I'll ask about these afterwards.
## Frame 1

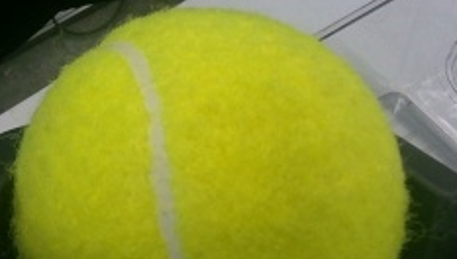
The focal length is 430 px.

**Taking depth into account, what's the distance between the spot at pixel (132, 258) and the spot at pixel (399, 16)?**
17.9 centimeters

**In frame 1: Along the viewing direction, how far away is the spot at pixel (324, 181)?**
6.2 centimeters

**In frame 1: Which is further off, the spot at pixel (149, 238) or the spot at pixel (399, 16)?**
The spot at pixel (399, 16)

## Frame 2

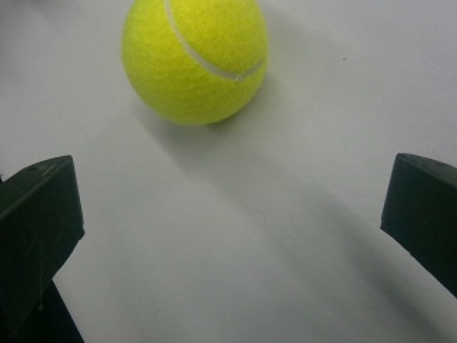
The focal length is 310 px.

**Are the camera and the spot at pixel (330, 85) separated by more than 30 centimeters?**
No

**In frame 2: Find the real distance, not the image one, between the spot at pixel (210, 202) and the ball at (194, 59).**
6.5 centimeters

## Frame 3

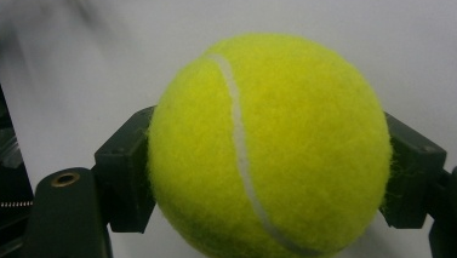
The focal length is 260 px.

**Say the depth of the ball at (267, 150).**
5.6 centimeters

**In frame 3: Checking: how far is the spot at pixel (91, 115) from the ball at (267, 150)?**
18.4 centimeters

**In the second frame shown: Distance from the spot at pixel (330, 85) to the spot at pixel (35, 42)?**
23.8 centimeters

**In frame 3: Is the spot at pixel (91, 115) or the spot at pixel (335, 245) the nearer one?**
The spot at pixel (335, 245)

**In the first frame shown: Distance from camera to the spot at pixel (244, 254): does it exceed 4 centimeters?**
Yes

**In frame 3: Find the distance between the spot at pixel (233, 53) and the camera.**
6.6 centimeters

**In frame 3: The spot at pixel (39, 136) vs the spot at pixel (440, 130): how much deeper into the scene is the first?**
9.7 centimeters

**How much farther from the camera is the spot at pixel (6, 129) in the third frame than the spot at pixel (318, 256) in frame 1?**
119.0 centimeters

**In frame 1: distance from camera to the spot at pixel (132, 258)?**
5.6 centimeters

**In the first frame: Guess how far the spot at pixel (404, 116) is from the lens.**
23.5 centimeters

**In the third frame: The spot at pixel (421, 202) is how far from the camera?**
7.4 centimeters

